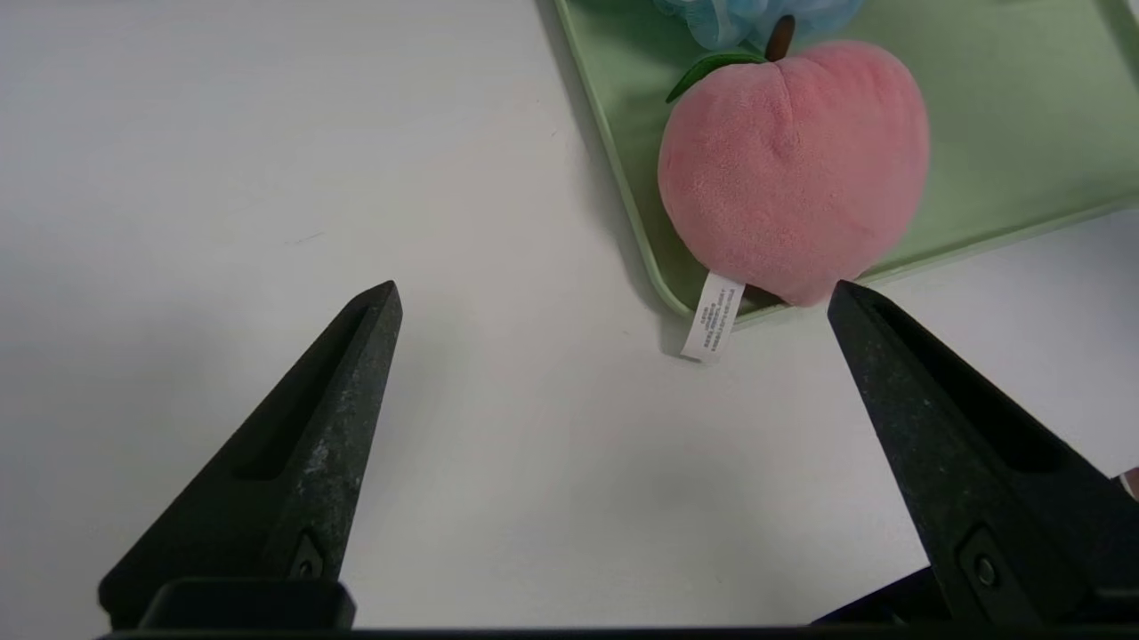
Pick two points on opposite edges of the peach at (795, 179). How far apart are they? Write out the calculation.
Real size ≈ 11.0 cm
Opposite edges: (666, 209), (929, 149)
Size in the image = √((929 - 666)² + (209 - 149)²) = 270 px
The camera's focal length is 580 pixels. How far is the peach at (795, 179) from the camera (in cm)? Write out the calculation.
Depth = focal length × real size / size in the image = 580 × 11.0 / 270 = 23.6 cm
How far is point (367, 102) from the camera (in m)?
0.276
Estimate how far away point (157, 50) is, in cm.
26.4
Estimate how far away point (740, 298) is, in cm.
26.5
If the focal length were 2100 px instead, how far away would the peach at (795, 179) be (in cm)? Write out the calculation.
Depth = focal length × real size / size in the image = 2100 × 11.0 / 270 = 85.6 cm
